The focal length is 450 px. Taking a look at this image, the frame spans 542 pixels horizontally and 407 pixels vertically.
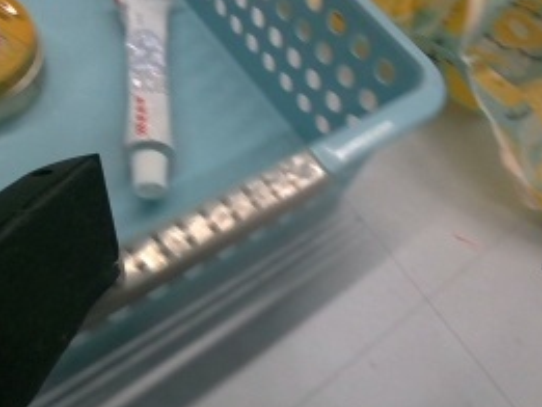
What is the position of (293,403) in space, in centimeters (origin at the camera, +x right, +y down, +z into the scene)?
(0.9, 7.9, 17.5)

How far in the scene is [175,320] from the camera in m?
0.183

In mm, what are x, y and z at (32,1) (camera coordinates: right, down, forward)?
(-126, -107, 249)

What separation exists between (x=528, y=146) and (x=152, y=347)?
0.215 metres

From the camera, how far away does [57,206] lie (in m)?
0.072

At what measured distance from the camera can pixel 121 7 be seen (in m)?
0.239

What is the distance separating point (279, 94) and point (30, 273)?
0.183 meters

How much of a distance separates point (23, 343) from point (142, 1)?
21.9 cm

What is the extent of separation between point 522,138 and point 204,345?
196 mm

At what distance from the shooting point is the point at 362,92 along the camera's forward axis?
18.4cm

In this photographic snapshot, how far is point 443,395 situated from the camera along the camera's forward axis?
0.609 feet

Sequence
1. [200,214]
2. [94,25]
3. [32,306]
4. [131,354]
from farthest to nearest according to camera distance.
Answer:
[94,25], [131,354], [200,214], [32,306]

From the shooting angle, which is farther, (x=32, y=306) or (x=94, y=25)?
(x=94, y=25)

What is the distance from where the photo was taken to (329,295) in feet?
0.655

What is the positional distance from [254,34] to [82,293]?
0.181 meters

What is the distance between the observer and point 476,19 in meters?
0.202

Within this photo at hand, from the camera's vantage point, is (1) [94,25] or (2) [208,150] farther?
(1) [94,25]

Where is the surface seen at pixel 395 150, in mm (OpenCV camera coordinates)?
(70, -29, 248)

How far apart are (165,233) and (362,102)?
0.109 metres

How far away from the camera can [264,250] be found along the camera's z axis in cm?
20.5

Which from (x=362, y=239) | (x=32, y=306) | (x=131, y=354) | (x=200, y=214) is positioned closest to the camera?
(x=32, y=306)

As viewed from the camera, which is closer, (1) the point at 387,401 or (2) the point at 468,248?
(1) the point at 387,401

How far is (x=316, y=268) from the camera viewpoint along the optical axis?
0.672ft
